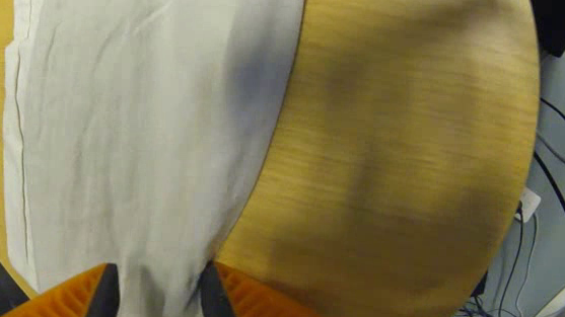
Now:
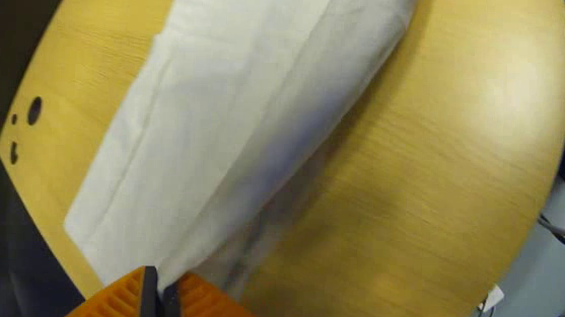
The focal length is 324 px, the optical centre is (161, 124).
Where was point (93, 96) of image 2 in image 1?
out of view
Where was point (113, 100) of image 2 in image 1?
[2, 116]
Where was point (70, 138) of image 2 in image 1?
out of view
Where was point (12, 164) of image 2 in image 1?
out of view
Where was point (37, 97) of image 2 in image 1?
out of view
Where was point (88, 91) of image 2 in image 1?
out of view
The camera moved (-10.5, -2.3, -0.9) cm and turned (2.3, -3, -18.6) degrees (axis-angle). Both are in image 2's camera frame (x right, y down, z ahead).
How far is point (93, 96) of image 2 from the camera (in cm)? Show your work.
Match in image 1: out of view, so can't triangulate
Estimated depth ≈ 41.1 cm
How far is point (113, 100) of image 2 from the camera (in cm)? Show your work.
Match in image 1: (2, 116)
Lens distortion: too large to triangulate
Estimated depth ≈ 37.9 cm
